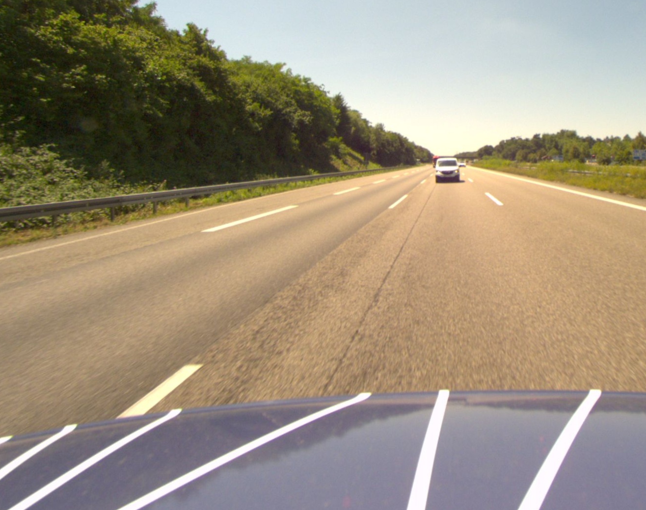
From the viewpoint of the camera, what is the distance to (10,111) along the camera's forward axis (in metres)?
20.6

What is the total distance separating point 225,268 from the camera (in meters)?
8.21

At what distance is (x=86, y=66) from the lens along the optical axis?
70.5 feet

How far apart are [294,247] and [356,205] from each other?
8187 millimetres

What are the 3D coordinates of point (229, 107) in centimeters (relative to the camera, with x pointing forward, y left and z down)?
(3026, 571, -957)

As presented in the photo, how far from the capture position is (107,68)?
21.4 metres

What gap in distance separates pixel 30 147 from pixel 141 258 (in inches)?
520

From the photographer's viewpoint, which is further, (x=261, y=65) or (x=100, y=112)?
(x=261, y=65)

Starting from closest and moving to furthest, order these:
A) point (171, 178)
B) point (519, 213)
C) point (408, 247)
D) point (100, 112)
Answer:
point (408, 247)
point (519, 213)
point (100, 112)
point (171, 178)

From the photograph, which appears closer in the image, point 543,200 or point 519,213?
point 519,213

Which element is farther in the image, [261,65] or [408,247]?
[261,65]

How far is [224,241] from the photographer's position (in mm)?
10884

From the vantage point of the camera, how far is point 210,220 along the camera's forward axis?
15123 millimetres

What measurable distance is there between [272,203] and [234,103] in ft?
50.4

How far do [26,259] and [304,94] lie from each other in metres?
43.9

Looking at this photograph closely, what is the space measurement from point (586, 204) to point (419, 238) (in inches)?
317

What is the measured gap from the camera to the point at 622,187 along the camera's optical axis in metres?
16.8

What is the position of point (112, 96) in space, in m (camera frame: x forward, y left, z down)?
(21.46, 8.70, -6.99)

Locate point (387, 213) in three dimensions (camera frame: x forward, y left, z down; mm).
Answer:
(14567, -2155, -1310)

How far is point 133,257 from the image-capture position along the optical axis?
32.3ft

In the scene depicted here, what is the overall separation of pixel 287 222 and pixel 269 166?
24.5 metres

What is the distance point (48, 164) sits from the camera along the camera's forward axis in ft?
61.6

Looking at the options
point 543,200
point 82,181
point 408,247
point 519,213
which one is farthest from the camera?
point 82,181
